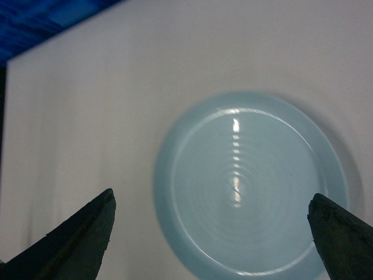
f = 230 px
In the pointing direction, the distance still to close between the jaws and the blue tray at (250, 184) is 9.9 centimetres.
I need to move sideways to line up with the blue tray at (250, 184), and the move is 4.7 centimetres to the right.
